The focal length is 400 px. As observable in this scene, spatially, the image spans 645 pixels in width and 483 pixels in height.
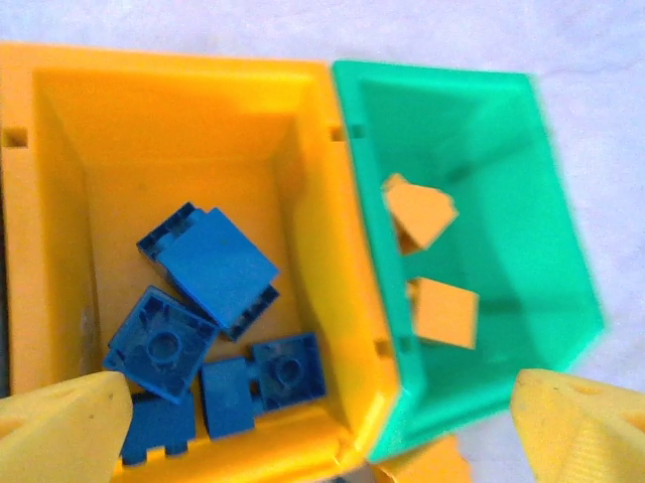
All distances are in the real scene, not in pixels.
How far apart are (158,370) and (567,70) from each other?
404 millimetres

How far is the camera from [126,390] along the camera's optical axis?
0.302 feet

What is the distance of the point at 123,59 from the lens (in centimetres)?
13.9

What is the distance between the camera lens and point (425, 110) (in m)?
0.212

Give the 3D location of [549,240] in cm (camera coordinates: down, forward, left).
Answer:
(-0.1, 21.2, -12.6)

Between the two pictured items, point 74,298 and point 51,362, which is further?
point 74,298

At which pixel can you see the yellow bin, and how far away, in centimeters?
(312, 252), 19.1 centimeters

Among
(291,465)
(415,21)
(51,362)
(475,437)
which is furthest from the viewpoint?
(415,21)

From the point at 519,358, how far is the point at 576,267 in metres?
0.067

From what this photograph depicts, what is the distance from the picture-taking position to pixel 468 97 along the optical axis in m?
0.207

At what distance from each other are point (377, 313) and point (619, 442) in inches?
3.72

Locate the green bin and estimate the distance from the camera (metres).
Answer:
(504, 182), 0.230 metres

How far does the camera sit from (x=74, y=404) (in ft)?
0.240

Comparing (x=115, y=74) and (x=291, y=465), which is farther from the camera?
(x=291, y=465)

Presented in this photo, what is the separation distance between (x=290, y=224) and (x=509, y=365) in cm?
15.2

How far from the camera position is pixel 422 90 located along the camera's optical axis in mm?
192

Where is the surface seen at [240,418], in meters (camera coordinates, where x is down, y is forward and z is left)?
(0.075, 0.168, 0.033)

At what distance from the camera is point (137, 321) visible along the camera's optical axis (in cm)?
15.3

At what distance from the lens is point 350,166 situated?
16.3cm
